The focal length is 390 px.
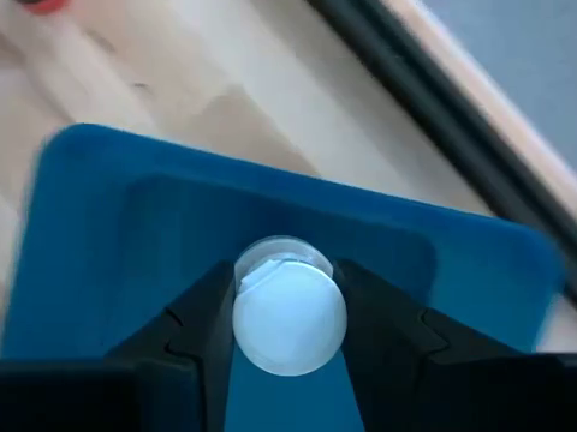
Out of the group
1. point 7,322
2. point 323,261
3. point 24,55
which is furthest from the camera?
point 24,55

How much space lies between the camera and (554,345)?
8.23 inches

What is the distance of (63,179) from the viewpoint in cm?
14.2

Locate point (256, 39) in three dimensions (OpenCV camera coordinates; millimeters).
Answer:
(-16, -90, 196)

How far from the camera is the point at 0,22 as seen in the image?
7.49 inches

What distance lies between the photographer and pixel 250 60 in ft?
0.644

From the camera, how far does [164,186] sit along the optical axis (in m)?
0.198

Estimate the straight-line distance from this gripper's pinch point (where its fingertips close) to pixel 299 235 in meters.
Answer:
0.093

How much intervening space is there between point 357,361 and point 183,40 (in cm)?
17.5

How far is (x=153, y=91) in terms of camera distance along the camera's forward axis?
7.68 inches

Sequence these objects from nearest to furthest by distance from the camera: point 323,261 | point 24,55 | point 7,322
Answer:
point 323,261 → point 7,322 → point 24,55

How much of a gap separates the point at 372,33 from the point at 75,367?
0.188 meters

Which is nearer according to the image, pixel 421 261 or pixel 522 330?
pixel 522 330

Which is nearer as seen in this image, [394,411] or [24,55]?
[394,411]

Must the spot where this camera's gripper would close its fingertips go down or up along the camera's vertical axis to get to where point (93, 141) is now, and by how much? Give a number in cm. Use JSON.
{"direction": "up", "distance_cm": 4.5}

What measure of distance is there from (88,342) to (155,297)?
0.043 metres

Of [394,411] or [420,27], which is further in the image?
[420,27]

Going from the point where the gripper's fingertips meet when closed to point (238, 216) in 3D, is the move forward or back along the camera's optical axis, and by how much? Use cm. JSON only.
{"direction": "forward", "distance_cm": 9.1}

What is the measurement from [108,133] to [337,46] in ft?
0.403

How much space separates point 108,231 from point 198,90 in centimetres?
8.5

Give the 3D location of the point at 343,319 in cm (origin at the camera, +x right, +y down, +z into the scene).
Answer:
(1.2, 2.4, 9.2)

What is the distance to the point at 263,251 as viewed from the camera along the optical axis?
0.107 metres

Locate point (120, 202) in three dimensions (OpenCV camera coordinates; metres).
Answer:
(-0.087, -0.007, 0.196)

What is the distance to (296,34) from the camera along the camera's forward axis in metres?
0.197

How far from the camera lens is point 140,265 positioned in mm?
200

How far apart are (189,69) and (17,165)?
10.4cm

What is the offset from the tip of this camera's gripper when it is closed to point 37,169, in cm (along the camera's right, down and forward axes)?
(-8.9, -3.4, 1.9)
